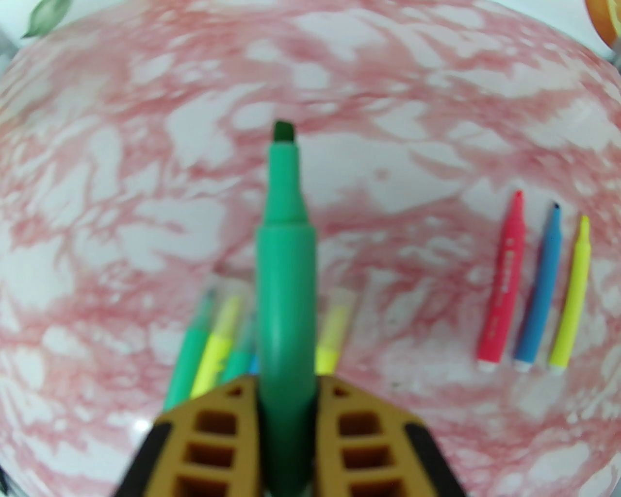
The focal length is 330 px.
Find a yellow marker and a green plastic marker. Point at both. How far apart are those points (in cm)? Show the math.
Yellow marker: pixel (220, 340), depth ≈ 17.9 cm
Green plastic marker: pixel (285, 237), depth ≈ 6.8 cm
Difference across the image ≈ 7.3 cm
Depth difference = 17.9 - 6.8 = 11.1 cm
Total distance = √(difference across the image² + depth difference²) = √(7.3² + 11.1²) = 13.3 cm
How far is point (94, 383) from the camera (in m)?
0.194
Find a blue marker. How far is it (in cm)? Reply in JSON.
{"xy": [535, 320], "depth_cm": 15.2}
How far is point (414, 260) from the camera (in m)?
0.187
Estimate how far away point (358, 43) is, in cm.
23.6
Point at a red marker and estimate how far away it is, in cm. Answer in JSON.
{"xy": [514, 232], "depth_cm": 16.9}
